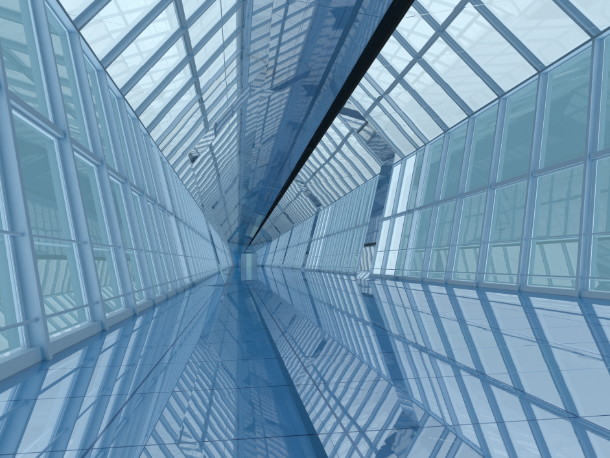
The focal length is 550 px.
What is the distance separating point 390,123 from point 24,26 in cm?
2638

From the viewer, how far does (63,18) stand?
8.20m

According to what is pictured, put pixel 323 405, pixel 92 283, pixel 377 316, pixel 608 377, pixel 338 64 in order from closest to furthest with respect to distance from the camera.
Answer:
pixel 323 405, pixel 608 377, pixel 92 283, pixel 377 316, pixel 338 64

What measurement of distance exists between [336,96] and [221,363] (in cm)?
723

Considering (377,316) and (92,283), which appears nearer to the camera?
(92,283)

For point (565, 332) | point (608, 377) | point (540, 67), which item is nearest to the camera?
point (608, 377)

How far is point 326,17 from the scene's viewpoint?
684 cm

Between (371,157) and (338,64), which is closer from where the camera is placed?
(338,64)

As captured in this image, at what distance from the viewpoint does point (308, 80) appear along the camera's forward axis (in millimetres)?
9483

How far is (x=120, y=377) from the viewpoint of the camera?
392 cm

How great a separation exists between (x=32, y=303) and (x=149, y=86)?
7.73 metres

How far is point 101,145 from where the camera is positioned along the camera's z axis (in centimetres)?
871

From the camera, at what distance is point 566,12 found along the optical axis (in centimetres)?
789

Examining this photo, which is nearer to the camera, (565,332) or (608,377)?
(608,377)

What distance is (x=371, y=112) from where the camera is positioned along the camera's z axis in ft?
39.7

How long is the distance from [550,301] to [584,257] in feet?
4.46

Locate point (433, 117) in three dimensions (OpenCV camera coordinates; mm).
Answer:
(3437, -2893, 14508)

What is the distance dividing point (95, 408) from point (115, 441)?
2.07 feet

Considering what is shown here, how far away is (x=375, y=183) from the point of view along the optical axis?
2771 centimetres

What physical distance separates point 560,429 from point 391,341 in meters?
2.63

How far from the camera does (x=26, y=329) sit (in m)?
4.70

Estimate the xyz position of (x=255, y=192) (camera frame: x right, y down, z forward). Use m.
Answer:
(-2.38, -1.69, 26.84)

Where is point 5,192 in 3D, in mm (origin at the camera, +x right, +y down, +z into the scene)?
(-2518, -295, 4714)
